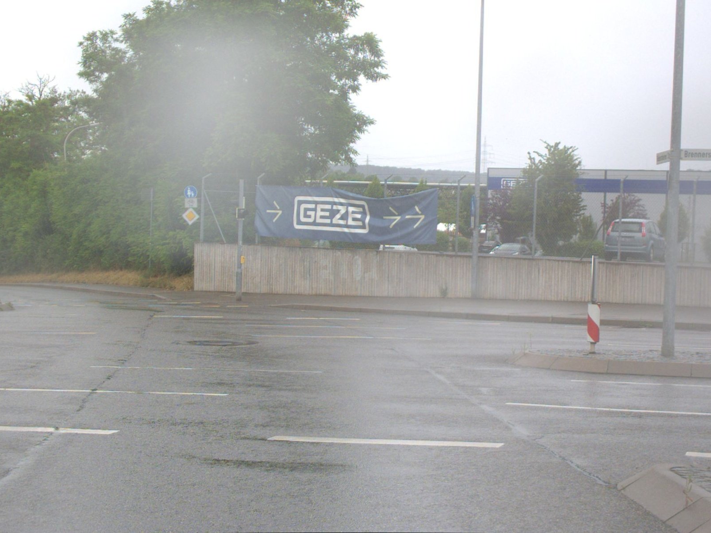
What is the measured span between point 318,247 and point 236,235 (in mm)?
5412

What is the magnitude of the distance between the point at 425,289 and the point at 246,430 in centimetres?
2876

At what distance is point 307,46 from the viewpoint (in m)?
49.5

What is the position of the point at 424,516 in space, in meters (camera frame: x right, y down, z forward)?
(0.39, 1.39, 8.50)

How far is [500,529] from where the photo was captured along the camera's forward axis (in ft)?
26.6

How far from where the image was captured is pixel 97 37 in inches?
2315

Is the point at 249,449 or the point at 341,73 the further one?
the point at 341,73

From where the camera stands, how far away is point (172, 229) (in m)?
55.3

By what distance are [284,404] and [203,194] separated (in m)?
33.5

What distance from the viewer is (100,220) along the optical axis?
70285 millimetres

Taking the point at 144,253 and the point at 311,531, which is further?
the point at 144,253

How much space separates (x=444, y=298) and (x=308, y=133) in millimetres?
12587

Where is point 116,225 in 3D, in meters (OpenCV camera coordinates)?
(-10.56, -1.80, 67.28)

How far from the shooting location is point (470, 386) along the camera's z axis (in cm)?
1657

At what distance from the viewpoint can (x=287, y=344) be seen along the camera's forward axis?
77.0 ft

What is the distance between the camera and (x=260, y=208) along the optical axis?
49.4m

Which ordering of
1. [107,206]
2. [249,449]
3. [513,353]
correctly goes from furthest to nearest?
[107,206] > [513,353] > [249,449]

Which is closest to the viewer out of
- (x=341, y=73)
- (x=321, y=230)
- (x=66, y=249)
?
(x=321, y=230)

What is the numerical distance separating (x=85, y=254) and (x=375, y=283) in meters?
32.9

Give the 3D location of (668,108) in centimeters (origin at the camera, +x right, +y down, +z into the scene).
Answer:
(405, -203, 1972)

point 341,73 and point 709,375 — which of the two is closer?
point 709,375

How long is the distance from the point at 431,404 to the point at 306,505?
224 inches

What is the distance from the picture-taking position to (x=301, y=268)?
44.3 metres
